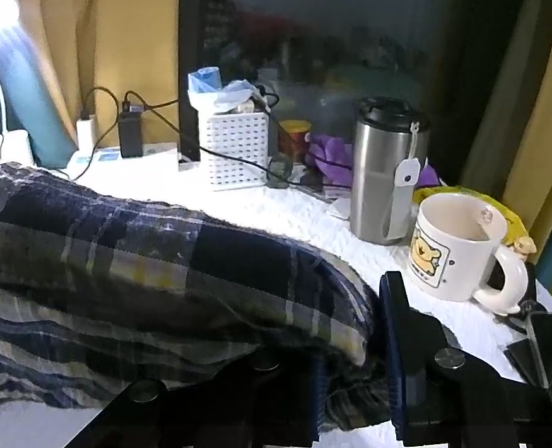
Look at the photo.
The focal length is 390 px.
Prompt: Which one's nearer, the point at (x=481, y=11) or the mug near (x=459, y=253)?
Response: the mug near (x=459, y=253)

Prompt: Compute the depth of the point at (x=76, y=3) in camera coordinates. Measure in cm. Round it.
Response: 47 cm

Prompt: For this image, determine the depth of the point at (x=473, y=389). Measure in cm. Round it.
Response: 6 cm

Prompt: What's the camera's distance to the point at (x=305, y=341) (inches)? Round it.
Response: 3 in

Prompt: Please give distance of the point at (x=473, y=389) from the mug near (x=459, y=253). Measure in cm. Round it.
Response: 32 cm

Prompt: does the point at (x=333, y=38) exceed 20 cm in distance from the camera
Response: yes

